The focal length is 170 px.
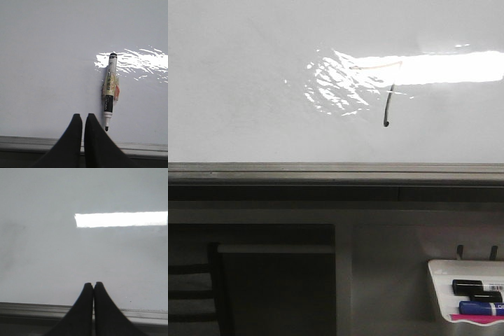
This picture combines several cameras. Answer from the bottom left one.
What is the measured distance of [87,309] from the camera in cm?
8.0

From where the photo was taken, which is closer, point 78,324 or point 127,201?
point 78,324

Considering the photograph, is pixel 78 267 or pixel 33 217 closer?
pixel 78 267

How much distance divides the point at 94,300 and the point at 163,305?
8.03 inches

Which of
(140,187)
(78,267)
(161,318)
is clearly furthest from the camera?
(140,187)

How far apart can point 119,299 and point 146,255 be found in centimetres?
8.2

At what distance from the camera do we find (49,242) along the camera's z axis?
30.3 centimetres

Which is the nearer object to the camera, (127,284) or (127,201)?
(127,284)

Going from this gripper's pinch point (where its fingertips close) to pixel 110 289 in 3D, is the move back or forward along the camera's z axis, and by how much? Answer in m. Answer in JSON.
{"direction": "forward", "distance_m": 0.149}

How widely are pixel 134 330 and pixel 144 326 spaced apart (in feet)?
0.678

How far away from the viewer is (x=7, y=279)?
29.6cm

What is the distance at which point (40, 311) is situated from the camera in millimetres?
270

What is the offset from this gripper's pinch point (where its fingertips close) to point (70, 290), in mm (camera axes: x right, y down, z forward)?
(-30, 32, 157)

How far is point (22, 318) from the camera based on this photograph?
271 mm

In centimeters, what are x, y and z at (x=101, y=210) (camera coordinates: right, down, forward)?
(3.1, -7.4, 30.7)

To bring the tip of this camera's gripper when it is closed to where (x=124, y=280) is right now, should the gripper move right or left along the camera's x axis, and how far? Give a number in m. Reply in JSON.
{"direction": "right", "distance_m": 0.056}

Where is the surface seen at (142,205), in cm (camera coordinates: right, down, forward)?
(10.3, -8.3, 29.8)

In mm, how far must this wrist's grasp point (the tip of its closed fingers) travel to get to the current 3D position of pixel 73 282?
163

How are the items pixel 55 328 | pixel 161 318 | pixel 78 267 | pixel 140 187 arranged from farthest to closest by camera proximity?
pixel 140 187 > pixel 78 267 > pixel 161 318 > pixel 55 328

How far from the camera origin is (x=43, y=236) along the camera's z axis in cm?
30.9

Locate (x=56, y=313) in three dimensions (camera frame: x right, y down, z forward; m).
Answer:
(-0.041, 0.092, 0.263)

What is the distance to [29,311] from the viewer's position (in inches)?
10.69

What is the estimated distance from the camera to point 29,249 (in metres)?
0.305

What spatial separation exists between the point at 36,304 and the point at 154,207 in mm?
254

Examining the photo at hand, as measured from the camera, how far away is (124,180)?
31.6cm

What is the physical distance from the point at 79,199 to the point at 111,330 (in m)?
0.286

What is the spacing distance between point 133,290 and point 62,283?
113mm
